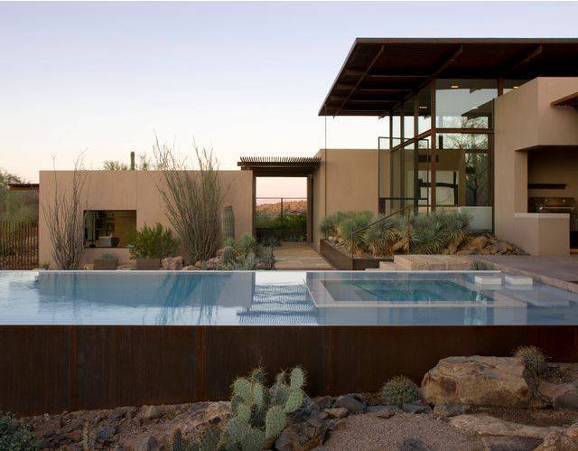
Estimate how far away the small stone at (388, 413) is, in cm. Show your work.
Edges: (377, 410), (400, 411)
Physical size ≈ 14.2 cm
Size in pixels = √((400 - 377)² + (411 - 410)²) = 23 px
Focal length ≈ 590 px
Depth = focal length × physical size / size in pixels = 590 × 14.2 / 23 = 364.3 cm
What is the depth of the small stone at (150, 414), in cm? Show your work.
Edges: (139, 414), (163, 411)
Physical size ≈ 16.7 cm
Size in pixels = √((163 - 139)² + (414 - 411)²) = 24 px
Depth = focal length × physical size / size in pixels = 590 × 16.7 / 24 = 410.5 cm
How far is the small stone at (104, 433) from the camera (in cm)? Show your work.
Edges: (94, 437), (116, 430)
Physical size ≈ 15.6 cm
Size in pixels = √((116 - 94)² + (437 - 430)²) = 23 px
Depth = focal length × physical size / size in pixels = 590 × 15.6 / 23 = 400.2 cm
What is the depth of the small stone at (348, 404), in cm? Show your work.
Edges: (336, 398), (365, 410)
Physical size ≈ 21.2 cm
Size in pixels = √((365 - 336)² + (410 - 398)²) = 31 px
Depth = focal length × physical size / size in pixels = 590 × 21.2 / 31 = 403.5 cm
